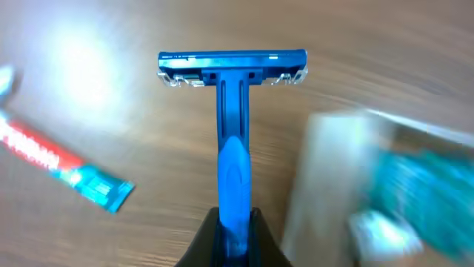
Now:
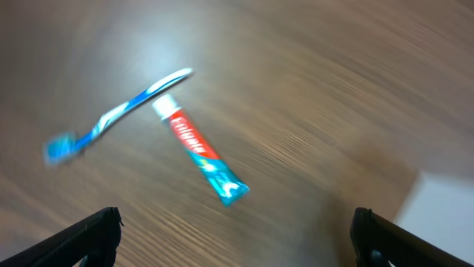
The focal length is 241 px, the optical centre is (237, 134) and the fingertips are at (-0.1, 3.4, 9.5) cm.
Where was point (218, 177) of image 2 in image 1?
[91, 185]
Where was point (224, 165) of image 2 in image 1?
[94, 171]
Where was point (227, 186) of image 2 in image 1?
[104, 191]
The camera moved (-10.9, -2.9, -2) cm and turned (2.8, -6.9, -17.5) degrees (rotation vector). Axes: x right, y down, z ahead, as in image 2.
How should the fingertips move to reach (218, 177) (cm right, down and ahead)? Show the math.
Match in image 1: (91, 185)
Lens distortion: small
With the camera's turn undone = (91, 185) rotated by (-2.8, 6.9, 17.5) degrees = (117, 154)
Parallax in x = 117 - 218 = -101 px
Pixels from centre = 117 - 237 = -120 px
Depth = (focal length × move right - pixels from centre × move ahead) / parallax = (241 × (-10.9) - (-120) × (-2)) / (-101) = (-2626.9 - 240) / (-101) = -2866.9 / (-101) = 28.4 cm
Right of the camera = (x - centre x) × depth / focal length = (218 - 237) × 28.4 / 241 = -2.2 cm
Down from the camera = (y - centre y) × depth / focal length = (177 - 134) × 28.4 / 241 = 5.1 cm
Offset = (right, down, depth) - fingertips = (-2.2, 5.1, 28.4) - (-0.1, 3.4, 9.5) = (-2.1, 1.7, 18.9) cm
Between the fingers? no
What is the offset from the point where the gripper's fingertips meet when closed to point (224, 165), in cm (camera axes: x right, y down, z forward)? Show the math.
Match in image 1: (94, 171)
Lens distortion: small
With the camera's turn undone = (94, 171) rotated by (-2.8, 6.9, 17.5) degrees = (124, 142)
Parallax in x = 124 - 224 = -100 px
Pixels from centre = 124 - 237 = -113 px
Depth = (focal length × move right - pixels from centre × move ahead) / parallax = (241 × (-10.9) - (-113) × (-2)) / (-100) = (-2626.9 - 226) / (-100) = -2852.9 / (-100) = 28.5 cm
Right of the camera = (x - centre x) × depth / focal length = (224 - 237) × 28.5 / 241 = -1.5 cm
Down from the camera = (y - centre y) × depth / focal length = (165 - 134) × 28.5 / 241 = 3.7 cm
Offset = (right, down, depth) - fingertips = (-1.5, 3.7, 28.5) - (-0.1, 3.4, 9.5) = (-1.4, 0.3, 19.0) cm
Between the fingers? no
